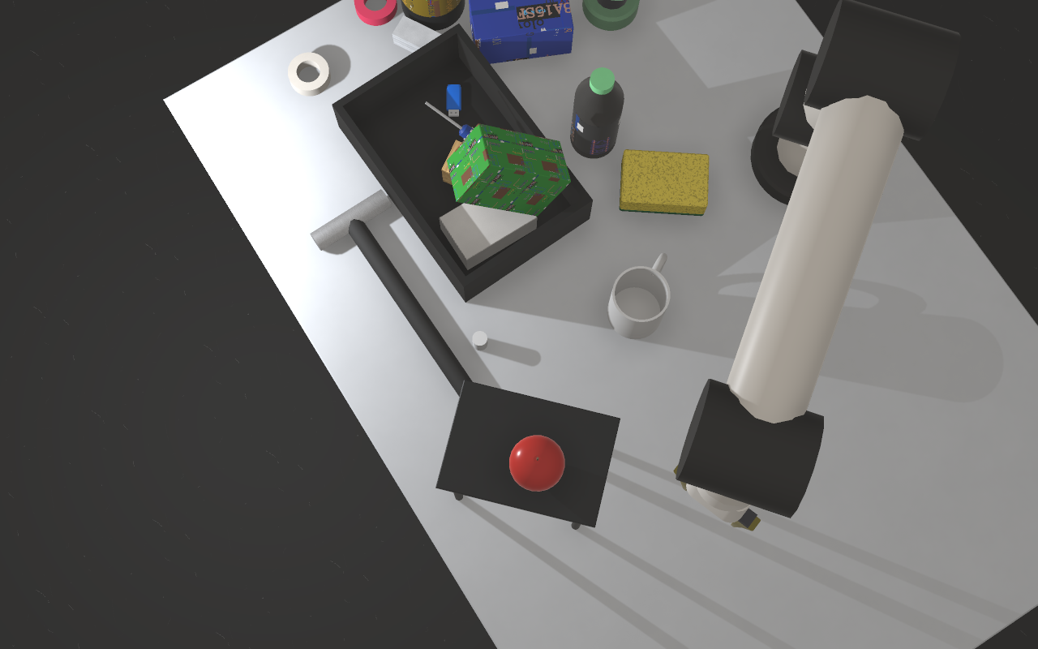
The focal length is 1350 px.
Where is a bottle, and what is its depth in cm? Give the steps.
Pixel: (596, 114)
Edges: (574, 108), (620, 117)
Span in the image = sqrt((620 - 574)^2 + (117 - 108)^2) = 47 px
Physical span: about 5.9 cm
Depth = focal length * physical span / span in the image = 1350 * 5.9 / 47 = 169.5 cm
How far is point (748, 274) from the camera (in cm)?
176.7
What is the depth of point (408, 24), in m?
1.821
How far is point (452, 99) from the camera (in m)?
1.814
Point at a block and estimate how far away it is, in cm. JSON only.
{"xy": [413, 34], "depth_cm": 181.7}
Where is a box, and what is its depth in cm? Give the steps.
Pixel: (483, 231)
Edges: (478, 206), (503, 248)
Span in the image = sqrt((503 - 478)^2 + (248 - 206)^2) = 49 px
Physical span: about 6.3 cm
Depth = focal length * physical span / span in the image = 1350 * 6.3 / 49 = 173.6 cm
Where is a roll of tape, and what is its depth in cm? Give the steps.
Pixel: (306, 62)
Edges: (301, 53), (317, 94)
Span in the image = sqrt((317 - 301)^2 + (94 - 53)^2) = 44 px
Physical span: about 6.2 cm
Depth = focal length * physical span / span in the image = 1350 * 6.2 / 44 = 190.2 cm
